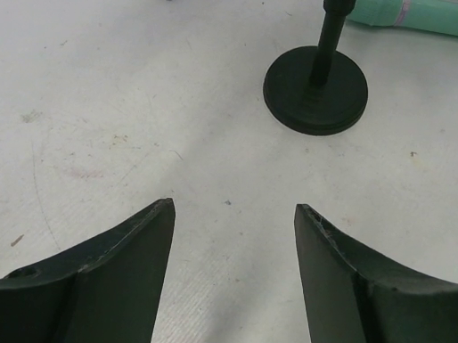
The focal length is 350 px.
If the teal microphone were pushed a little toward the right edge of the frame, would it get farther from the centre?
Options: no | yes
yes
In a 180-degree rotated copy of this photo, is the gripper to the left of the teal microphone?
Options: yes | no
no
